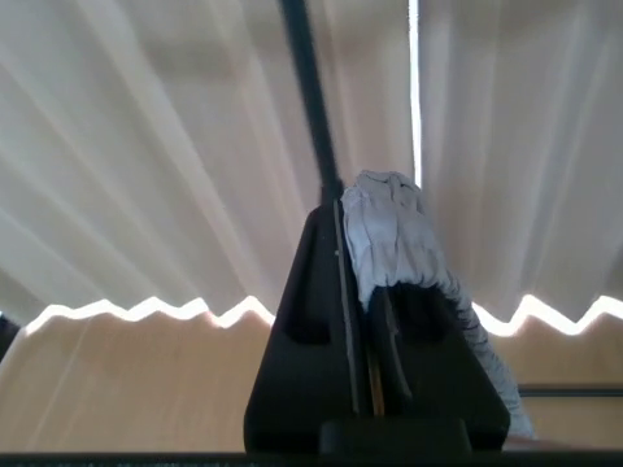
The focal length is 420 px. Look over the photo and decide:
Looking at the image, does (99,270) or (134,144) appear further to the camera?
(99,270)

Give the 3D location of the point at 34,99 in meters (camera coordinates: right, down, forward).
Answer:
(-0.475, -0.231, 0.743)

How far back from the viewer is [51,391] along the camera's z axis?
4.322ft

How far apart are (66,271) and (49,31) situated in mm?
788

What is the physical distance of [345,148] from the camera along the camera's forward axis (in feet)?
2.582

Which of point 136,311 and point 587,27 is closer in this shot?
point 587,27

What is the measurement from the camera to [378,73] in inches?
24.46

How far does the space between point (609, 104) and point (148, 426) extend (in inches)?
50.19

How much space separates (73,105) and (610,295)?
4.016 ft

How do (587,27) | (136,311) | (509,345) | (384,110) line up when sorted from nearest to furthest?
(587,27)
(384,110)
(509,345)
(136,311)

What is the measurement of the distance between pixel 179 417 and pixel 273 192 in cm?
72.4

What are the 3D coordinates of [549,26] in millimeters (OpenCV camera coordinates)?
(303, -265, 545)

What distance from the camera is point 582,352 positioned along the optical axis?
106.6cm

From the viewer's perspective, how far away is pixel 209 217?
3.140 feet

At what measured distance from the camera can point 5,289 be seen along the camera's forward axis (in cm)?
133.0

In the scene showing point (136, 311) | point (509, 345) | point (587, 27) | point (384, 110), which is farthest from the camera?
point (136, 311)

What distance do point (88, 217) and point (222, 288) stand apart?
39.2cm

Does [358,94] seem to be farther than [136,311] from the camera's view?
No

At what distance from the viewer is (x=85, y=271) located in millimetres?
1238

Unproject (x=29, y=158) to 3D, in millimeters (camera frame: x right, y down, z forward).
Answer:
(-570, -151, 876)

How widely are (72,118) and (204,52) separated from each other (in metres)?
0.300

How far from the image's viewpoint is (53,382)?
133.4 centimetres

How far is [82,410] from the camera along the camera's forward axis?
1.260 meters
